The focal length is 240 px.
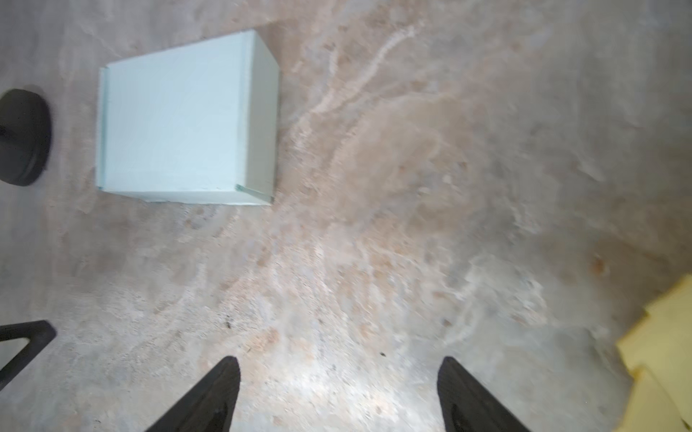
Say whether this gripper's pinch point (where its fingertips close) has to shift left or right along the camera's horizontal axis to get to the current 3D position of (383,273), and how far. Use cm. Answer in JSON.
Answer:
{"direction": "right", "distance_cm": 3.7}

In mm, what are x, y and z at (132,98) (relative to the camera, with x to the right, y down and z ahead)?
(-169, -107, 205)

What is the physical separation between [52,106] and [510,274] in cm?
52.1

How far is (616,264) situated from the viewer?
135 mm

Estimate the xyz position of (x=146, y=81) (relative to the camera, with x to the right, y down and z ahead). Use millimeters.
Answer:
(-153, -117, 199)

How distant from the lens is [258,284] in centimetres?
20.8

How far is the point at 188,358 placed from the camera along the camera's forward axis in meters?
0.23

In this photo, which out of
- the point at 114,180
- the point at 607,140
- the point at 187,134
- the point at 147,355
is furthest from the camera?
the point at 147,355

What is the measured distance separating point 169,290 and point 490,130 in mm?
299

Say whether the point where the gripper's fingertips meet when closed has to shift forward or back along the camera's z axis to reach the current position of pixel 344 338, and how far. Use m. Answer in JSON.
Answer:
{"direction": "forward", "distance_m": 0.089}

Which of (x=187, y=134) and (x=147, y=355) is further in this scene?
(x=147, y=355)

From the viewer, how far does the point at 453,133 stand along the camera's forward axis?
0.16 metres

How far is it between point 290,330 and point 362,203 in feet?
0.36

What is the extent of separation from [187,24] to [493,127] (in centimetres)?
28.6

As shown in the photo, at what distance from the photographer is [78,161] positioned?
0.29 meters

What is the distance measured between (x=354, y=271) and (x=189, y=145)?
15.4 centimetres

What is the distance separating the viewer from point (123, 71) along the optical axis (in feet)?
0.68

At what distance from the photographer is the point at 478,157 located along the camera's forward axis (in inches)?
6.20

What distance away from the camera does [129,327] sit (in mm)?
257

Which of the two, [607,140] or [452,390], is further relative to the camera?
[607,140]

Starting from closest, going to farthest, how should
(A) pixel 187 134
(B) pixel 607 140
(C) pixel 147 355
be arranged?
(B) pixel 607 140 < (A) pixel 187 134 < (C) pixel 147 355

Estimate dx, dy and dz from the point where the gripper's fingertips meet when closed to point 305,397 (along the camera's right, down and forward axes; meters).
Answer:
(-0.021, 0.072, 0.098)

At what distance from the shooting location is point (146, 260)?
0.824 feet

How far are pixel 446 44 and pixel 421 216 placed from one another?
11.1cm

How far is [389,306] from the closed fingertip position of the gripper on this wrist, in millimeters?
89

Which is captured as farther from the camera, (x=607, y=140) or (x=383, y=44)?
(x=383, y=44)

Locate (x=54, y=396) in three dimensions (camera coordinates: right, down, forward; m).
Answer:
(-0.345, 0.189, 0.298)
